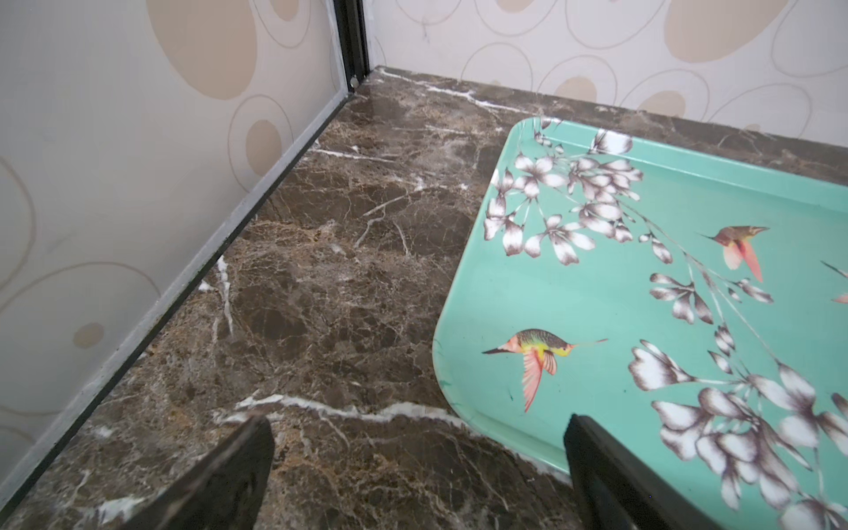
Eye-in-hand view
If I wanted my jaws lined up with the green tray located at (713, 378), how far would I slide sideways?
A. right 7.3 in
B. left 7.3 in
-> A.
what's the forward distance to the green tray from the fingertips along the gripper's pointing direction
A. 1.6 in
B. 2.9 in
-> B.
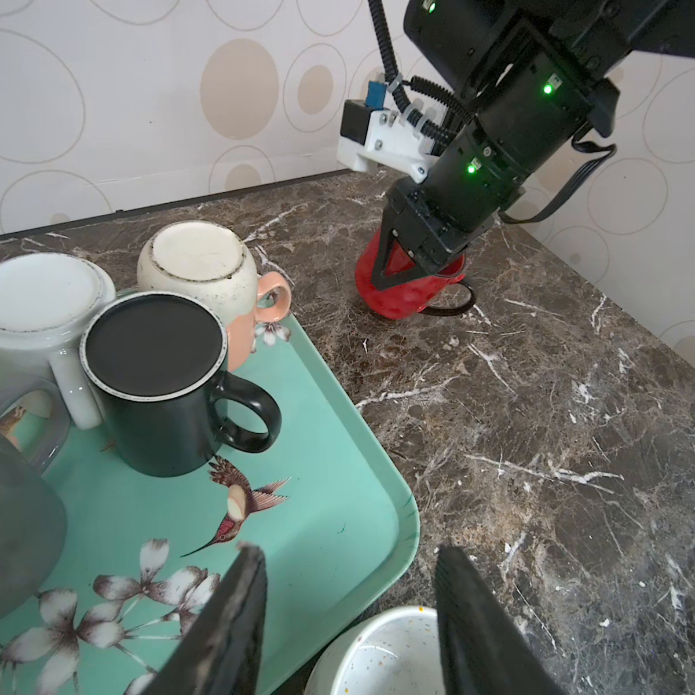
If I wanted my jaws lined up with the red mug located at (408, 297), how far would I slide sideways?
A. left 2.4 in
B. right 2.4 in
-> B.
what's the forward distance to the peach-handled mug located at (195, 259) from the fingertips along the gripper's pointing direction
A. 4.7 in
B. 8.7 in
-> B.
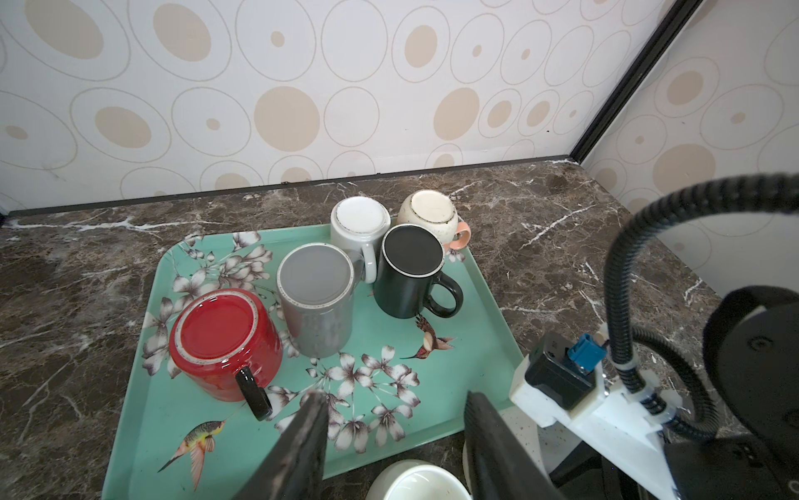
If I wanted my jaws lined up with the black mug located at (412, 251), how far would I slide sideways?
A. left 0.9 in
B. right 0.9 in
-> B.
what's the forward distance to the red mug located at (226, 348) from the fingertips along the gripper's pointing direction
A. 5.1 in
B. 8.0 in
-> A.
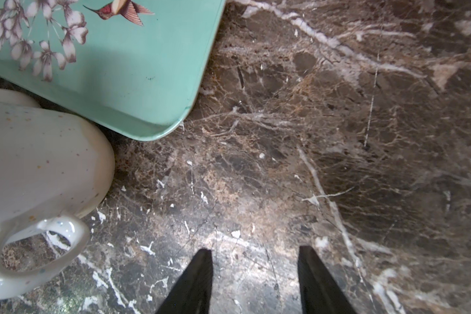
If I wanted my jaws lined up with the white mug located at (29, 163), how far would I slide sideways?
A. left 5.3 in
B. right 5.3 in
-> A.
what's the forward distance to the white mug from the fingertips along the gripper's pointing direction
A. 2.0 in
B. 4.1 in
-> A.
